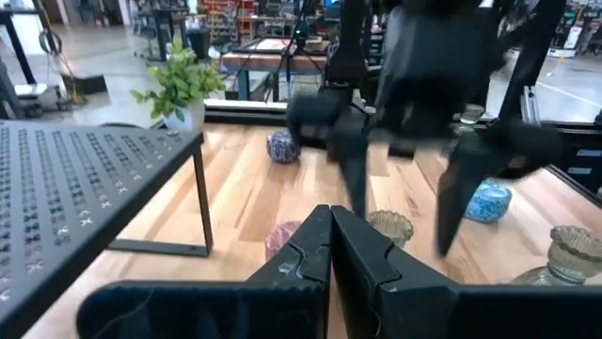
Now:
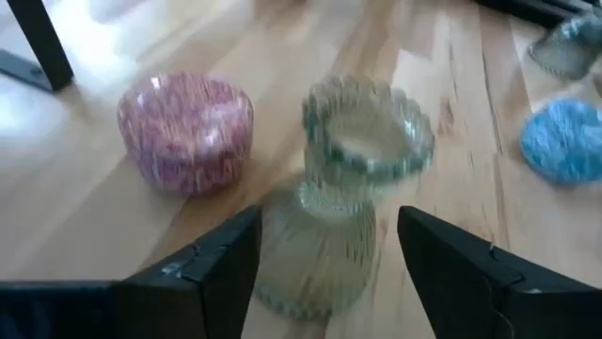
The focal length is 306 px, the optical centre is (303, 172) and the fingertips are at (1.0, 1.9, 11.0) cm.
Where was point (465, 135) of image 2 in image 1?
[427, 212]
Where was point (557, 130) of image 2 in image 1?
[476, 199]
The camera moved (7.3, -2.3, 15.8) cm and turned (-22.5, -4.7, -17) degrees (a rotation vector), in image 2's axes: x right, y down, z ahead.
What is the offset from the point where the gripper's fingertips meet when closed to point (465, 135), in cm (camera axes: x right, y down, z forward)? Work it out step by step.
Match in image 1: (427, 212)
Lens distortion: small
With the camera's turn undone = (427, 212) rotated by (22.5, 4.7, 17) degrees = (458, 131)
Parallax in x = 458 - 465 = -7 px, too small to triangulate
Estimated depth ≈ 24.6 cm
Right of the camera = (x - centre x) × depth / focal length = (465 - 303) × 24.6 / 306 = 13.0 cm
Down from the camera = (y - centre y) × depth / focal length = (135 - 172) × 24.6 / 306 = -3.0 cm
Offset = (right, down, depth) - fingertips = (13.0, -3.0, 24.6) - (1.0, 1.9, 11.0) = (12.0, -4.9, 13.6) cm
If I closed now, would that point be between the fingertips? no
